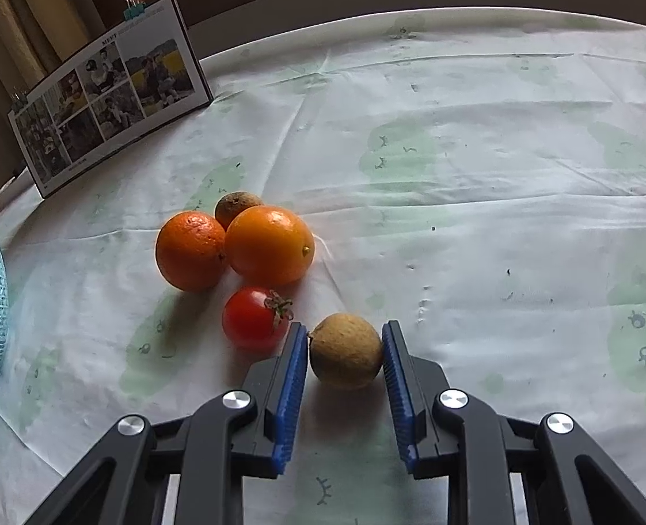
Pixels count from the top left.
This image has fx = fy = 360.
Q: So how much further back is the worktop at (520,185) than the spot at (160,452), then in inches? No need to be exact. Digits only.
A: 4
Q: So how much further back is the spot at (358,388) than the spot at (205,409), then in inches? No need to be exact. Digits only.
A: 2
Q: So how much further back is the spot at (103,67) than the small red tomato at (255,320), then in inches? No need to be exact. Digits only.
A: 7
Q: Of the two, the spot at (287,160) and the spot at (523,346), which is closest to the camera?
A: spot at (523,346)
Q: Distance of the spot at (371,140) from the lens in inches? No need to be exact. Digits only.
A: 8
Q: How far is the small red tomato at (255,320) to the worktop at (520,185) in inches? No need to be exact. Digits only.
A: 6
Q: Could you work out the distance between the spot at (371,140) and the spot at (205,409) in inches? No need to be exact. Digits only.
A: 7
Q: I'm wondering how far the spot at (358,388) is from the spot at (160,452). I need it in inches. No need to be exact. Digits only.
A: 3
